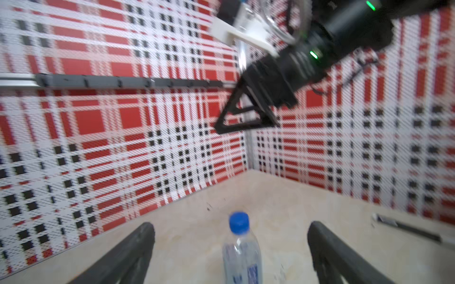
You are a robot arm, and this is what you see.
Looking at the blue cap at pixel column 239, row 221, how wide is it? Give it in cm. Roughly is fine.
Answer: Around 3 centimetres
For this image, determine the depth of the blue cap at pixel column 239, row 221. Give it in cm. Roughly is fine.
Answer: Around 25 centimetres
